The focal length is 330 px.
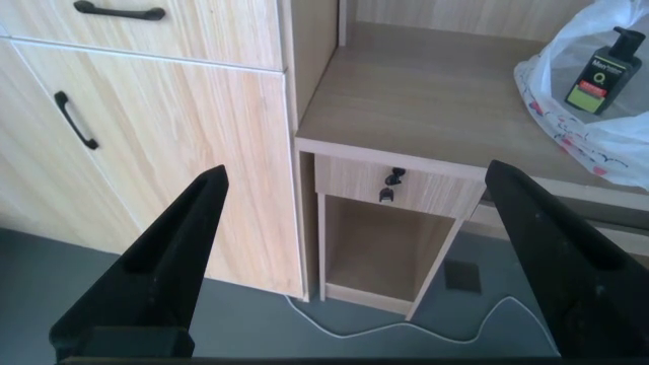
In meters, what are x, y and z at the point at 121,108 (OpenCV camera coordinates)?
(-0.350, -0.148, 0.567)

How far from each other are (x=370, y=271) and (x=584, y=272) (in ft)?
3.119

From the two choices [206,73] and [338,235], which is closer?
[206,73]

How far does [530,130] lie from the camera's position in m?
0.552

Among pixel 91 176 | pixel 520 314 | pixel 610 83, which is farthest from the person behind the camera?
pixel 520 314

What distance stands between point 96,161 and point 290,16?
55.0 centimetres

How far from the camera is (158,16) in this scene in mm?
419

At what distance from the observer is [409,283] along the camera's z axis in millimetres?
981

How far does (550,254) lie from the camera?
0.302ft

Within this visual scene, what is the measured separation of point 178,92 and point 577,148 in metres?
0.612

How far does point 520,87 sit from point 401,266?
59.9 centimetres

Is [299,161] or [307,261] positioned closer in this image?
[299,161]

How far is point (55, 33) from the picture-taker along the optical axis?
0.483 metres

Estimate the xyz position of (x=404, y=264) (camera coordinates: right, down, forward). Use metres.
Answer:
(0.245, 0.213, 1.015)

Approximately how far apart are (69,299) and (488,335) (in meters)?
1.313

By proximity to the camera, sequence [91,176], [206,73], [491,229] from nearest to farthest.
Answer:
[206,73] < [91,176] < [491,229]

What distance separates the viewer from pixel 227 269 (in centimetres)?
95.5

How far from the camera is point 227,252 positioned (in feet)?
2.881

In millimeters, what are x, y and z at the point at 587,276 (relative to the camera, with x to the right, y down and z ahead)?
(62, 19, 78)

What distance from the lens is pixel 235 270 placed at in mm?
949

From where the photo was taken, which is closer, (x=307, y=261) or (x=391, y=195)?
(x=391, y=195)

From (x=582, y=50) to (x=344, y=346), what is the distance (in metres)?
0.913

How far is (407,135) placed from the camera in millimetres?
540
